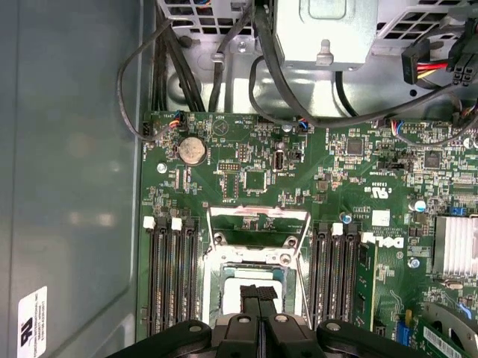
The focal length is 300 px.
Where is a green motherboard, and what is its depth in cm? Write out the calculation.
Pixel: (355, 174)
Edge pixels: (142, 226), (435, 226)
Apparent size = 435 - 142 = 293 px
Actual size ≈ 21.9 cm
Distance from the camera = focal length · actual size / apparent size = 300 · 21.9 / 293 = 22.4 cm
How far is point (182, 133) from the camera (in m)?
0.227
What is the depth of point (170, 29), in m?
0.223
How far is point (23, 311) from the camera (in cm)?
11.7
